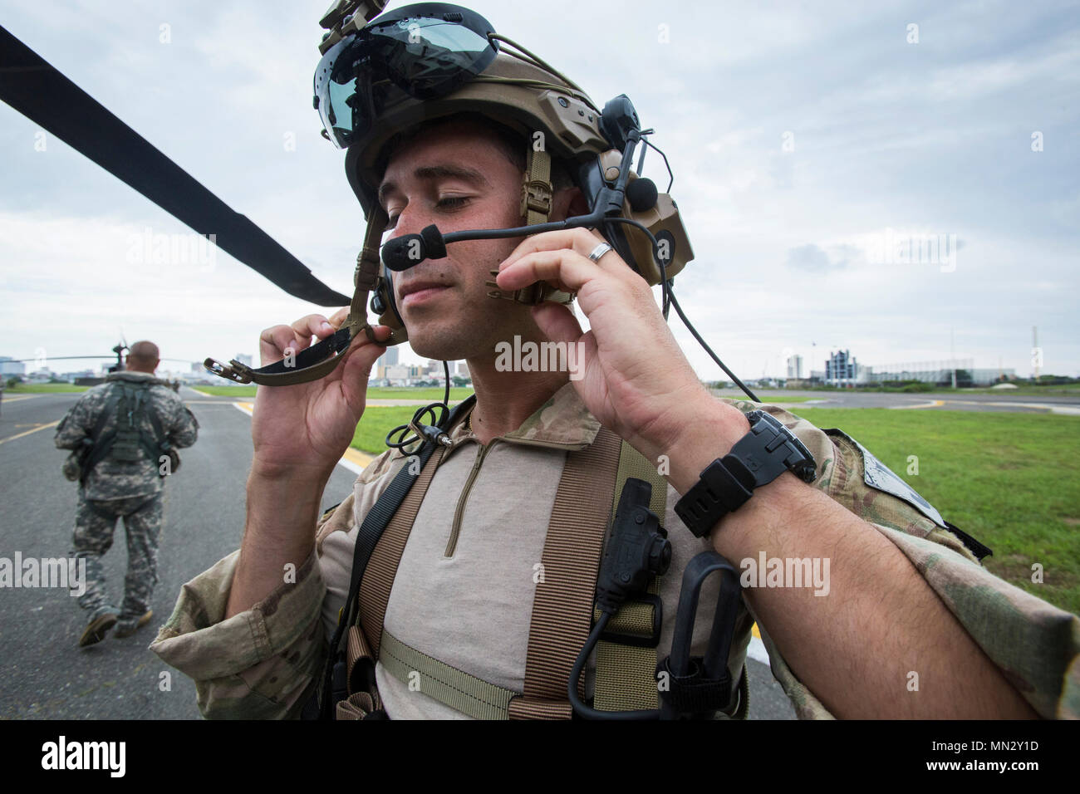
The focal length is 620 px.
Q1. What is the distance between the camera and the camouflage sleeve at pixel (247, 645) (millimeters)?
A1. 457 millimetres

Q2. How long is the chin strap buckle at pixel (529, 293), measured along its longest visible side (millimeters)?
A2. 65 millimetres

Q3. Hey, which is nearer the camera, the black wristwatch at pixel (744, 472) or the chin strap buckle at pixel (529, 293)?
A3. The black wristwatch

